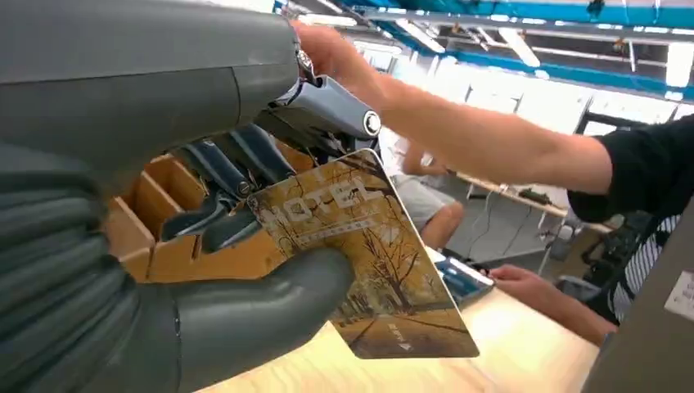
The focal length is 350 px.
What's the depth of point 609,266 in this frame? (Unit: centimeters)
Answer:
162 centimeters from the camera.
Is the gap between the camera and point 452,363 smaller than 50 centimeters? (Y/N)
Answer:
Y.
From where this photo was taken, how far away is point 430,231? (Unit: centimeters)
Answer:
216 centimeters or so.
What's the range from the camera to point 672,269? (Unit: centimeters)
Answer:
Close to 22 centimeters.
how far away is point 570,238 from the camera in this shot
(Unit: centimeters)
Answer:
180 centimeters from the camera.
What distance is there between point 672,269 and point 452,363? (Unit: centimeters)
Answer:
Approximately 17 centimeters.
